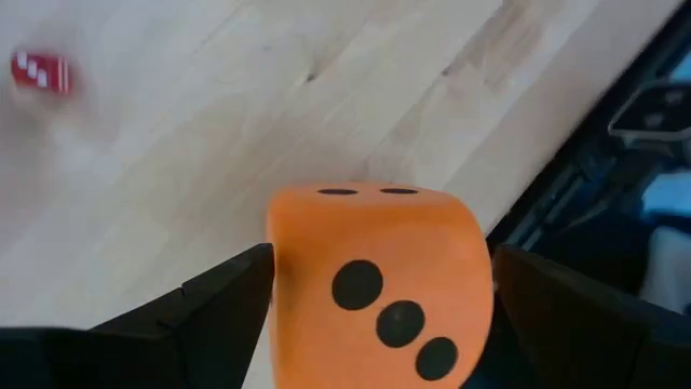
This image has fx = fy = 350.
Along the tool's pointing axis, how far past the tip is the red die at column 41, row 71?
About 0.041 m, forward only.
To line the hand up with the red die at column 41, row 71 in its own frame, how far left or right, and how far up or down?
Go 0.125 m left and 0.055 m up.
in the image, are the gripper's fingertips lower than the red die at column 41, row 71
Yes.
